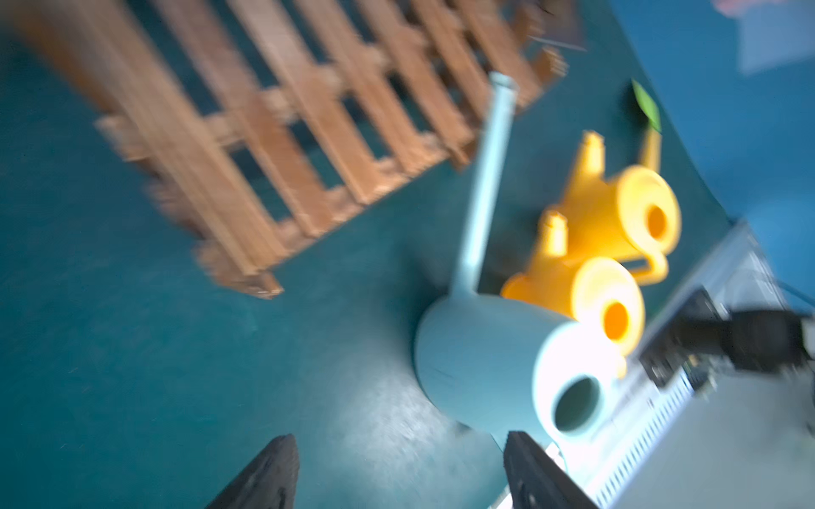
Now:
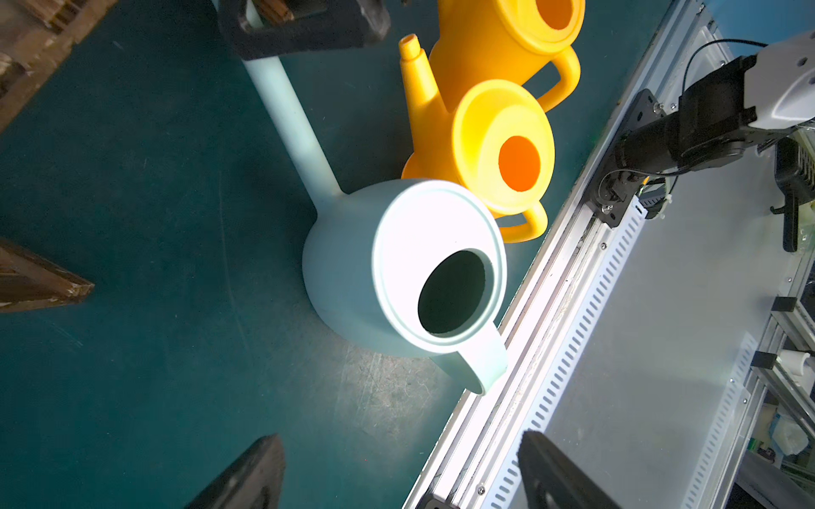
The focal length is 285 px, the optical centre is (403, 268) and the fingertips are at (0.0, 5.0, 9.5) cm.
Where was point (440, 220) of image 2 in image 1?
[583, 352]
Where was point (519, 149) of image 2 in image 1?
[618, 312]
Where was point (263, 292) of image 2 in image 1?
[384, 337]
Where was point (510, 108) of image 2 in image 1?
[620, 284]
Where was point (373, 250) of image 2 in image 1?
[537, 359]
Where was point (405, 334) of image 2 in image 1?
[543, 424]
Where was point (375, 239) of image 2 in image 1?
[539, 351]
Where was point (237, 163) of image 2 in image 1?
[399, 243]
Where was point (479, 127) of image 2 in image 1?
[596, 289]
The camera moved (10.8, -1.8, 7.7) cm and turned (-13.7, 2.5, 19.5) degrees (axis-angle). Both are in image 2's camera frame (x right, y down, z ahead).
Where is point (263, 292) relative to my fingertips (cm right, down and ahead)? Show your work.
In image 1: (384, 337)
Lens distortion: small
With the camera's turn undone = (384, 337) rotated by (13.7, -2.5, -19.5) degrees = (385, 273)
Shift in x = 385 - 263 = 122 px
Pixels from centre = 385 - 403 = -18 px
Depth = (focal length × move right - pixels from centre × move ahead) / shift = (285 × 10.8 - (-18) × 7.7) / 122 = (3078 - (-138.6)) / 122 = 3216.6 / 122 = 26.4 cm
Right of the camera = (x - centre x) × depth / focal length = (263 - 403) × 26.4 / 285 = -13.0 cm
Down from the camera = (y - centre y) × depth / focal length = (292 - 268) × 26.4 / 285 = 2.2 cm
Offset = (right, down, depth) - fingertips = (-13.0, 2.2, 26.4) - (0.0, 5.0, 9.5) = (-13.0, -2.8, 16.9) cm
Between the fingers? no
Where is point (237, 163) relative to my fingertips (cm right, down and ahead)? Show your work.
In image 1: (399, 243)
Lens distortion: small
With the camera's turn undone = (399, 243) rotated by (13.7, -2.5, -19.5) degrees = (366, 178)
Shift in x = 366 - 237 = 129 px
Pixels from centre = 366 - 403 = -37 px
Depth = (focal length × move right - pixels from centre × move ahead) / shift = (285 × 10.8 - (-37) × 7.7) / 129 = (3078 - (-284.9)) / 129 = 3362.9 / 129 = 26.1 cm
Right of the camera ≈ -15.2 cm
Down from the camera ≈ -9.0 cm
Offset = (right, down, depth) - fingertips = (-15.2, -9.0, 26.1) - (0.0, 5.0, 9.5) = (-15.2, -14.0, 16.6) cm
Between the fingers? no
